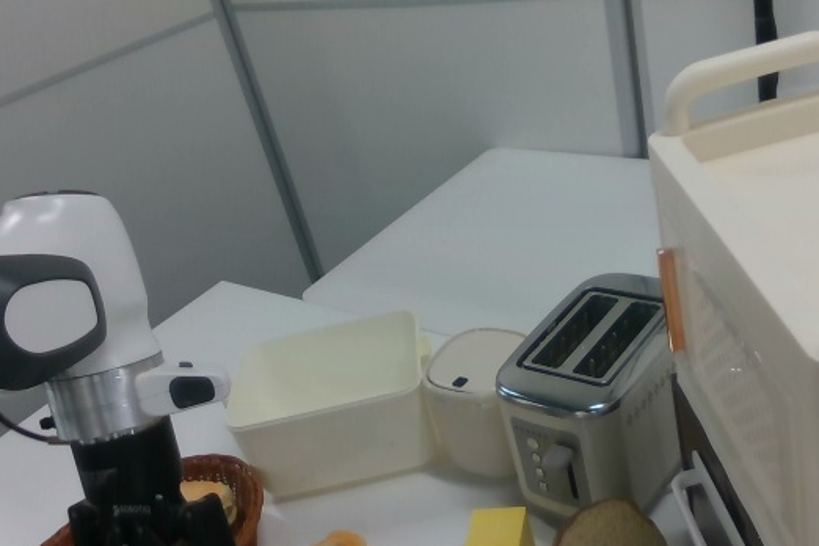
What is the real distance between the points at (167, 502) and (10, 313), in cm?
19.9
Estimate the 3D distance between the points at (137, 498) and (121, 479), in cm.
1.9
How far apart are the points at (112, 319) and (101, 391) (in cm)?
5.3
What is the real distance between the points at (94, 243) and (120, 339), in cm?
7.2
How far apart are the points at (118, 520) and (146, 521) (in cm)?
3.0
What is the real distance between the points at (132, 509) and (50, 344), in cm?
17.5
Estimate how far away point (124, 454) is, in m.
0.708
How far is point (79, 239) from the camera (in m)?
0.674
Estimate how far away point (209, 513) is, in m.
0.721
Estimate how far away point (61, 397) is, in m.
0.694
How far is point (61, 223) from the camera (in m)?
0.668
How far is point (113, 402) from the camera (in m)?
0.694
